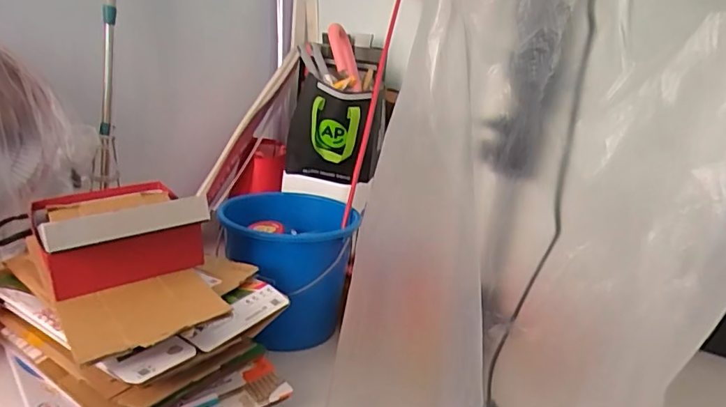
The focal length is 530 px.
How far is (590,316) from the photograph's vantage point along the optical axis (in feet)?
1.556

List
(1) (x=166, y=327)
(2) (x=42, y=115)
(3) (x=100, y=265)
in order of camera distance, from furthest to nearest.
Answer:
(2) (x=42, y=115) > (3) (x=100, y=265) > (1) (x=166, y=327)

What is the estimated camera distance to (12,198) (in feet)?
3.579

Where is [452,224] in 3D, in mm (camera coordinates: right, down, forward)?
(194, 46, 1145)

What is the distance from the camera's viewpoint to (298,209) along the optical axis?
47.44 inches

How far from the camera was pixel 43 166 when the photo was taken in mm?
1197

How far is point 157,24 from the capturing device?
4.762 ft

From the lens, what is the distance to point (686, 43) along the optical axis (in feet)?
1.336

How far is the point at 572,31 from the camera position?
41.3cm

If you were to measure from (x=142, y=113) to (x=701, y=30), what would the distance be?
4.966 feet

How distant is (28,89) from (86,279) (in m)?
0.590

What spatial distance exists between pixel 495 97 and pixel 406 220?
772 millimetres

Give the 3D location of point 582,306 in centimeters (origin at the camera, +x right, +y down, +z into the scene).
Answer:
(19.6, 9.2, 47.3)

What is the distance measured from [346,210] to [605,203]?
75.5 centimetres

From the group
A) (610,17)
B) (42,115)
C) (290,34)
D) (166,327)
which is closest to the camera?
(610,17)

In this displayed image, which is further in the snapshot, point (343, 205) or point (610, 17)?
point (343, 205)

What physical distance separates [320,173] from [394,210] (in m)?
0.196

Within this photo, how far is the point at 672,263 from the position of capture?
440mm

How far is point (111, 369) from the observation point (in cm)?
70.2

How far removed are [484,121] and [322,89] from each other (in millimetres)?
733

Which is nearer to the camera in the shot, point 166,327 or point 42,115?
point 166,327

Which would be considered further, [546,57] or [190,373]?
[190,373]

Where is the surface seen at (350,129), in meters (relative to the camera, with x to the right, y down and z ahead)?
(-0.028, -0.168, 1.195)
